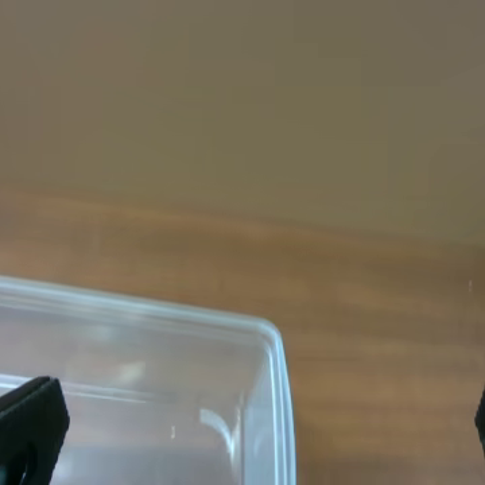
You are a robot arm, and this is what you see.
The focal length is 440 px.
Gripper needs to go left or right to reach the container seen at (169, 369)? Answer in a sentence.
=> The side of the gripper that the container seen at (169, 369) is on is the left.
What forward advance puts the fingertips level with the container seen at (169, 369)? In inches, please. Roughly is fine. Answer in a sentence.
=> Only counting the approach direction, the container seen at (169, 369) is forward of the fingertip plane by 8 in.
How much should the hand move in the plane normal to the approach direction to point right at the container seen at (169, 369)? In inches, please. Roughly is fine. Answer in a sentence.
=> The alignment correction needed for the container seen at (169, 369) in the end effector's frame is 4 in to the left and 7 in down.
